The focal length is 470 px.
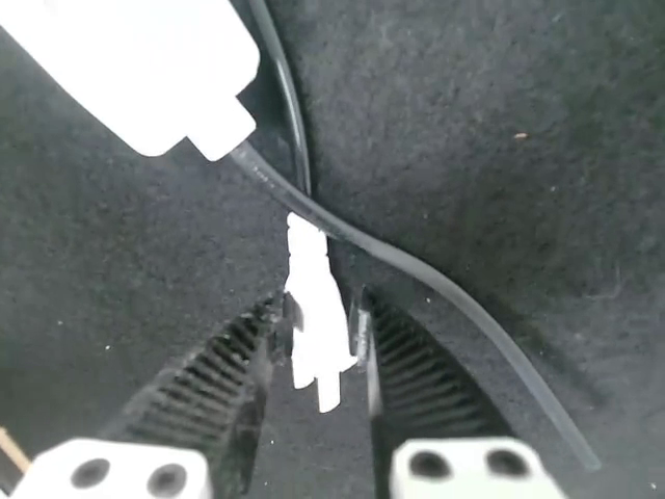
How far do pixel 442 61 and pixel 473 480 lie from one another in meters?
0.08

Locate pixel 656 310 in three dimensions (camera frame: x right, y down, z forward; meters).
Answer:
(0.088, 0.018, 0.127)

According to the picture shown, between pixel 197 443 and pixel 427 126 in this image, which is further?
pixel 427 126

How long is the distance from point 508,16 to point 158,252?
0.10 m

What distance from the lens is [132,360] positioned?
0.14 m

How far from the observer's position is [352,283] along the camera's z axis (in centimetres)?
12.4

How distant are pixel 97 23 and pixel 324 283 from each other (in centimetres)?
7.4

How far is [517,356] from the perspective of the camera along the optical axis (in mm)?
137

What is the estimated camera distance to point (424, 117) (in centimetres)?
10.2

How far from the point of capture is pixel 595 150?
0.10 metres

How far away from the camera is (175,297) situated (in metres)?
0.13

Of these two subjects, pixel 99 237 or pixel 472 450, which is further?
pixel 99 237

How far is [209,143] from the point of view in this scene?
9.5cm

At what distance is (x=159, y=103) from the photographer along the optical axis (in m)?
0.09

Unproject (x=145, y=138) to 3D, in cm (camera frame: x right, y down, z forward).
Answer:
(-3.5, -2.0, 9.1)

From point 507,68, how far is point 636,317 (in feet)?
0.26

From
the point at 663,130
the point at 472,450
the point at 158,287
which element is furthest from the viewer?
the point at 158,287

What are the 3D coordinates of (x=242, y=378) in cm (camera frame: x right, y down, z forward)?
(-1.7, 2.8, 9.7)

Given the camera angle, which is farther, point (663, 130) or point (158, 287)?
point (158, 287)

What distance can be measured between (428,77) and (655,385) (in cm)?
11.7

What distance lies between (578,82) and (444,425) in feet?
0.24

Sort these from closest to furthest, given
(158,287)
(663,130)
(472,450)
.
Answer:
(472,450), (663,130), (158,287)

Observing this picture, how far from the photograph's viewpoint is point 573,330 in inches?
5.16
